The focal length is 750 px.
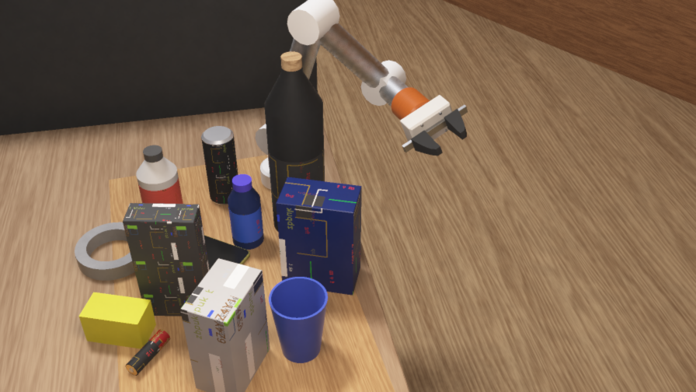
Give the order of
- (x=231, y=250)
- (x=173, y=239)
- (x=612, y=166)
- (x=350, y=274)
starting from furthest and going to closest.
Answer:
(x=612, y=166) → (x=231, y=250) → (x=350, y=274) → (x=173, y=239)

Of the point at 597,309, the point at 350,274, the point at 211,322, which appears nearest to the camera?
the point at 211,322

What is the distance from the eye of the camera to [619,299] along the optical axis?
2274 millimetres

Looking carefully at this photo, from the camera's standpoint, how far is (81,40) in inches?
56.26

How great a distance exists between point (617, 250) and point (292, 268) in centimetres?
164.0

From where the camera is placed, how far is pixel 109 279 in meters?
1.157

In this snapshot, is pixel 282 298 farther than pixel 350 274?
No

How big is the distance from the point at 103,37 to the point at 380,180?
4.765ft

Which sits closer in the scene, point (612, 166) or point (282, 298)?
point (282, 298)

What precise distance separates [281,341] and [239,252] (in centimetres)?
22.7

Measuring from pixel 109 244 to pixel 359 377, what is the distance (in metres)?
0.485

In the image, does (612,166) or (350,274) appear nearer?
(350,274)

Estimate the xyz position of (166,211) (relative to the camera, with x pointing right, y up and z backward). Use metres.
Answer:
(-0.243, -0.021, -1.002)

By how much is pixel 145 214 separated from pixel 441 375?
1.268m

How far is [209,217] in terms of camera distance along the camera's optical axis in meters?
1.277

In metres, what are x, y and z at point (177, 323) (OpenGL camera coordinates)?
(-0.248, -0.186, -1.088)

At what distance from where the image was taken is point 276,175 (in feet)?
3.829

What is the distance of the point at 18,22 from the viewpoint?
54.48 inches

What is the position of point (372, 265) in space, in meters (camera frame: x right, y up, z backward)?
(0.078, -0.222, -2.391)

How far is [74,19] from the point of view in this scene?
55.20 inches

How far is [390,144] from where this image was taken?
2.924 m

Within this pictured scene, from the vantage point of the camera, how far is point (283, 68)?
42.31 inches

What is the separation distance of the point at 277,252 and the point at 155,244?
0.809 feet
